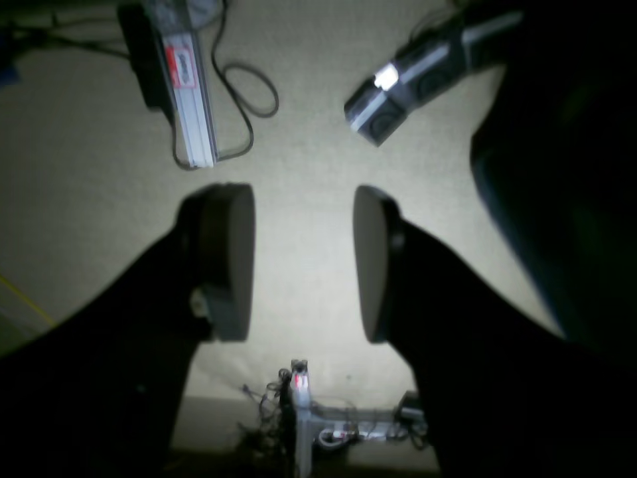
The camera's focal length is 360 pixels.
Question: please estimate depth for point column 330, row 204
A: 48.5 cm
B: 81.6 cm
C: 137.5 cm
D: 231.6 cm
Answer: A

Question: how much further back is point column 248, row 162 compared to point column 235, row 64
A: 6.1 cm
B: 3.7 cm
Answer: A

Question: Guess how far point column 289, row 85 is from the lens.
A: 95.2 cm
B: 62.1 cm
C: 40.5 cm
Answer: C

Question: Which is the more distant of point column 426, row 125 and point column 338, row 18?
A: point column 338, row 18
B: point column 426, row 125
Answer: B

